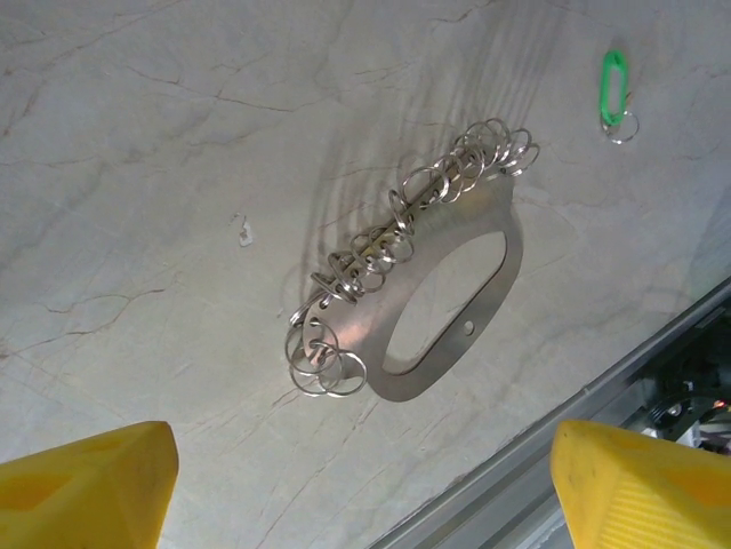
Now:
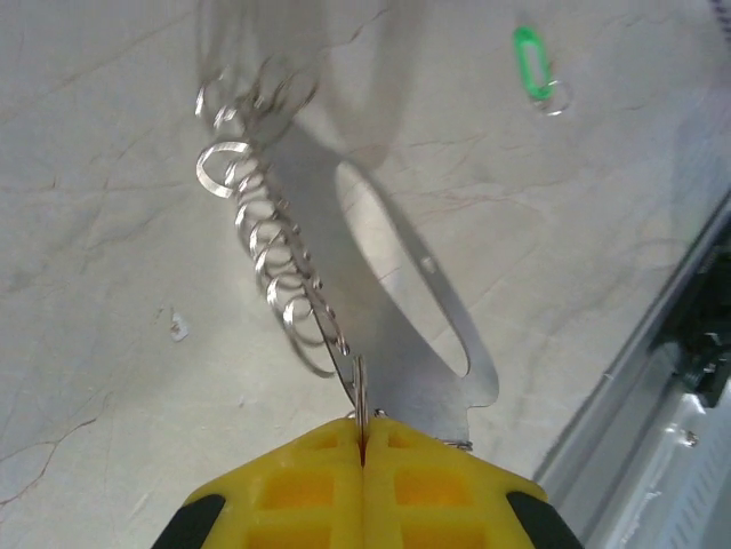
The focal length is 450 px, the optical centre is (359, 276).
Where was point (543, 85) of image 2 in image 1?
[615, 112]
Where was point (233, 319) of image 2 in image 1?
[292, 241]
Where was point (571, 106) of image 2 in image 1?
[634, 140]
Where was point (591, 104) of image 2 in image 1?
[653, 143]
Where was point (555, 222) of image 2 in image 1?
[585, 242]
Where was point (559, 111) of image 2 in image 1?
[621, 141]
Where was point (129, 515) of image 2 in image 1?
[171, 375]
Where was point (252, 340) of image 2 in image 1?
[303, 264]
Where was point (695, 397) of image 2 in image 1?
[654, 433]
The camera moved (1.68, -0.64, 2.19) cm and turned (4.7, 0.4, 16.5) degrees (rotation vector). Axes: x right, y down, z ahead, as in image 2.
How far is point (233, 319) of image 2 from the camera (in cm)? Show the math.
Match in image 1: (292, 241)
Lens distortion: small
Corrected for the turn = (292, 241) rotated by (-4.7, -0.4, -16.5) degrees = (287, 298)
Parallax in x = 287 - 233 = 54 px
Pixels from centre = 287 - 359 = -72 px
Depth = (focal length * move right - pixels from centre * move ahead) / parallax = (450 * 1.68 - (-72) * 2.19) / 54 = (756 - (-157.68)) / 54 = 913.68 / 54 = 16.9 cm
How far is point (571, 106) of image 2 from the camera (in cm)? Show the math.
Match in image 1: (634, 140)
Lens distortion: small
Corrected for the turn = (634, 140) rotated by (-4.7, -0.4, -16.5) degrees = (579, 110)
Parallax in x = 579 - 571 = 8 px, too small to triangulate
Depth by eye ~ 29.9 cm
